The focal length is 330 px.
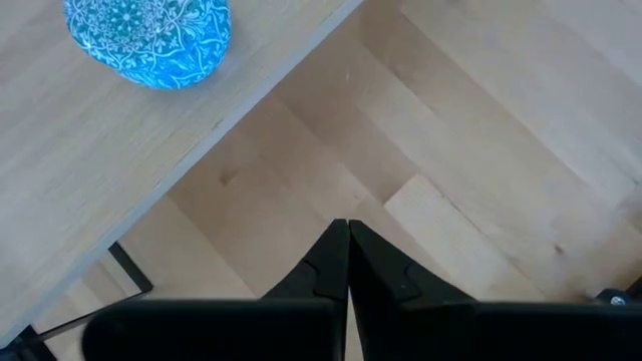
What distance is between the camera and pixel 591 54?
289 mm

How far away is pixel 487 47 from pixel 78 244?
0.34 m

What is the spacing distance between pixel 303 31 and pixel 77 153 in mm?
133

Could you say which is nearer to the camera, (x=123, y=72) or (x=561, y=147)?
(x=123, y=72)

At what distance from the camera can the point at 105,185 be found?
165mm

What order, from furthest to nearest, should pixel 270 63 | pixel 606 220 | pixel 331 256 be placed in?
pixel 606 220 → pixel 270 63 → pixel 331 256

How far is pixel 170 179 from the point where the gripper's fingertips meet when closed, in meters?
0.10

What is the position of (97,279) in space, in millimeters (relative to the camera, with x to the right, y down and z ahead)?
(-218, 98, 316)

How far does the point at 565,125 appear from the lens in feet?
0.94

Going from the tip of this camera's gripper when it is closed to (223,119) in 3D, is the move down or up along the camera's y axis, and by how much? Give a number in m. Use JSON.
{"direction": "up", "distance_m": 0.048}

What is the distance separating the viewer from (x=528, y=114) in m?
0.29

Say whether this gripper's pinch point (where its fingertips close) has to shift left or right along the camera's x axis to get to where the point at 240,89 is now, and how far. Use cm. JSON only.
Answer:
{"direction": "left", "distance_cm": 5.1}

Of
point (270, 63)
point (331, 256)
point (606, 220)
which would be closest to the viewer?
point (331, 256)

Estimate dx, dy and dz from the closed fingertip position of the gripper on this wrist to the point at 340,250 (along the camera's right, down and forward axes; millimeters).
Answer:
(-6, -1, -29)

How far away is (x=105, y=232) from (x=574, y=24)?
0.40m

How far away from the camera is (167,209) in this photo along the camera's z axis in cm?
31.4

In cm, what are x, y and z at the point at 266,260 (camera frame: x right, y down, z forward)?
(-5.0, 7.5, 30.1)

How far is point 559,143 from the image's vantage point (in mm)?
285

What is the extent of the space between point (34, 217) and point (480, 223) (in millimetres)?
315

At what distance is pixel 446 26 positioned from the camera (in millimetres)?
303

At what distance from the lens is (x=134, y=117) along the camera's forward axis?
0.17m

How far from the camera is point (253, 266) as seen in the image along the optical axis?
0.30 metres

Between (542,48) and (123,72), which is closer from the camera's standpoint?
(123,72)

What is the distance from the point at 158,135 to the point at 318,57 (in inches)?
7.61

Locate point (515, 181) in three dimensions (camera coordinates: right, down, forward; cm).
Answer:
(17.3, 0.2, 28.6)

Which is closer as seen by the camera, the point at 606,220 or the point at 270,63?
the point at 270,63

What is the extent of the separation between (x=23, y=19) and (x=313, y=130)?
207 mm
